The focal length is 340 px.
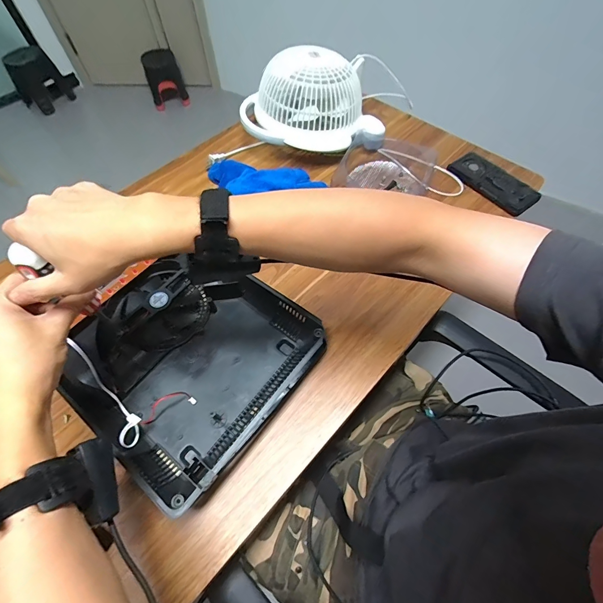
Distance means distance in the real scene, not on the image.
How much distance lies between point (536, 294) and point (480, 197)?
0.463 meters

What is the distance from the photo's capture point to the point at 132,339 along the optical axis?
463 mm

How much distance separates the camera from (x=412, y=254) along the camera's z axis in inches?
11.51

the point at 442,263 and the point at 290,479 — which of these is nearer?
the point at 442,263

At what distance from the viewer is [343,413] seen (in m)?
0.444

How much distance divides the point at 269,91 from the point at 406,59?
376 mm

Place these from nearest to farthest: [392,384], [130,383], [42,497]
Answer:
[42,497] → [130,383] → [392,384]

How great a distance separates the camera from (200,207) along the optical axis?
27.0cm

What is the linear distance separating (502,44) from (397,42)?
36.3 centimetres

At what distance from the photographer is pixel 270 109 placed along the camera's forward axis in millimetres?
664

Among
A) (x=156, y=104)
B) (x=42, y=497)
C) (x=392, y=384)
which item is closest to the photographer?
(x=42, y=497)

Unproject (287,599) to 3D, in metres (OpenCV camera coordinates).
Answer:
(-0.021, 0.445, 0.501)

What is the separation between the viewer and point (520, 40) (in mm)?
492

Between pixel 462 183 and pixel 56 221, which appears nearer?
pixel 56 221

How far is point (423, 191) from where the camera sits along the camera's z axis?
0.657 meters

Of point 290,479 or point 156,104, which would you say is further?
point 156,104

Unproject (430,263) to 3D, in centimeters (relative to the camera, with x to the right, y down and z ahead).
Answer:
(11.3, -3.3, 29.3)

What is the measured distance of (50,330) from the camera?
0.306 metres

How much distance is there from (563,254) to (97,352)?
0.510 m

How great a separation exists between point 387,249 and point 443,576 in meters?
0.295

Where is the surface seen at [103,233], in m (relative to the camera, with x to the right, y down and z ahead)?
(-0.157, -0.054, 0.269)

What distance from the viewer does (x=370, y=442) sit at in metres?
0.555

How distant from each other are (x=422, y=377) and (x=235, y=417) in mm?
380
